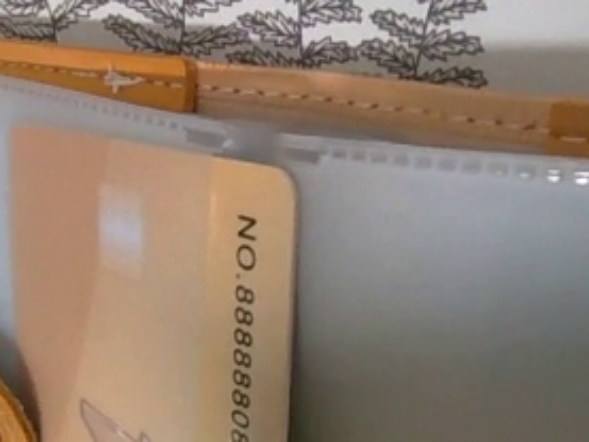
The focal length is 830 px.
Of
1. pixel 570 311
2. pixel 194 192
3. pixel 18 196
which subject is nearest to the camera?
pixel 570 311

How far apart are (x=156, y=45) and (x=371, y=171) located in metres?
0.044

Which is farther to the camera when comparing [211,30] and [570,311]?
[211,30]

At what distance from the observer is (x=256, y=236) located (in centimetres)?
8.3

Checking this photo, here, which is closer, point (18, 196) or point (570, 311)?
point (570, 311)

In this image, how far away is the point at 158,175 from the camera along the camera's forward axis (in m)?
0.091

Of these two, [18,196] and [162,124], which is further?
[18,196]

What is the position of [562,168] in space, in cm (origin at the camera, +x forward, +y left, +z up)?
(6.7, -2.1, 0.4)

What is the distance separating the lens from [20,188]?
11.2cm

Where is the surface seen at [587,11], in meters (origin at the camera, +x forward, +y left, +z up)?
(0.076, -0.026, 0.018)

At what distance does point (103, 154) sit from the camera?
9.7 centimetres

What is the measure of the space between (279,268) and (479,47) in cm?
2.9

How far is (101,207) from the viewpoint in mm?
99

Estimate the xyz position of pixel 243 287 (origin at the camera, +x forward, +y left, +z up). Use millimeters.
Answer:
(85, 5, -7)

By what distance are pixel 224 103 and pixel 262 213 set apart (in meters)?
0.022

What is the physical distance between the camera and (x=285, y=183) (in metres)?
0.080

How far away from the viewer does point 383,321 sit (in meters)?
0.077

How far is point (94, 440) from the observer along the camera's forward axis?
0.106m

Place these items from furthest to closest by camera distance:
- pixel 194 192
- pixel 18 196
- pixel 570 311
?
pixel 18 196 → pixel 194 192 → pixel 570 311

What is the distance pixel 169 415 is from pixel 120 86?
42 millimetres

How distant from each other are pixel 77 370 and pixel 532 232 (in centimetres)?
6.4

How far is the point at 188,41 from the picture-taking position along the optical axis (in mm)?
104
